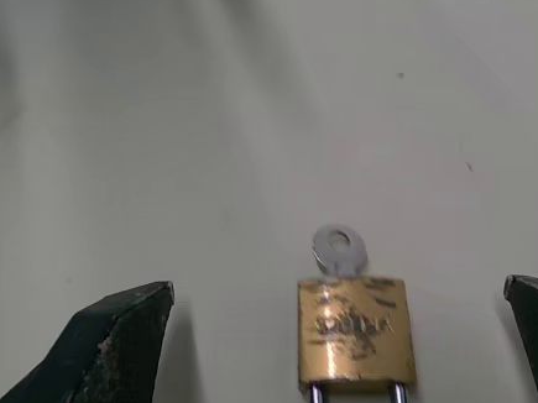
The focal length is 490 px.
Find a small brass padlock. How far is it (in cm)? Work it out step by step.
Location: (355, 336)
Opposite edges: (299, 356), (413, 356)
Size in the image = 413 - 299 = 114 px
Real size: about 2.3 cm
Distance = focal length * real size / size in the image = 490 * 2.3 / 114 = 9.9 cm
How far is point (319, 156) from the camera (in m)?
0.14
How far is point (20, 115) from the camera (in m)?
0.15
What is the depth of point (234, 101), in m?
0.15
